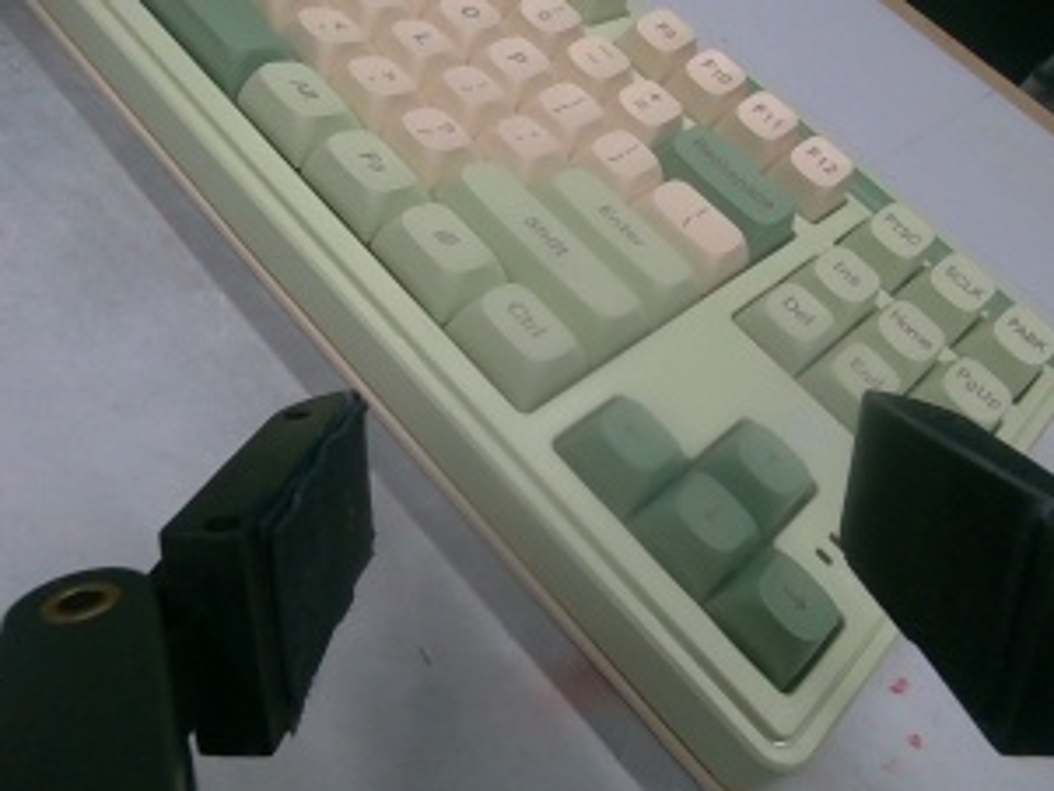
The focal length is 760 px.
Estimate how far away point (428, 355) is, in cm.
13.9
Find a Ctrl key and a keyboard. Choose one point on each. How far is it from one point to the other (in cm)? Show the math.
Ctrl key: pixel (505, 327), depth ≈ 13.9 cm
Keyboard: pixel (614, 285), depth ≈ 15.3 cm
Offset in the image plane ≈ 2.3 cm
Depth offset = 15.3 − 13.9 = 1.4 cm
Distance = √(offset in the image plane² + depth offset²) = √(2.3² + 1.4²) = 2.7 cm
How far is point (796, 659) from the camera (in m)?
0.12
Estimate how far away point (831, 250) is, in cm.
17.7
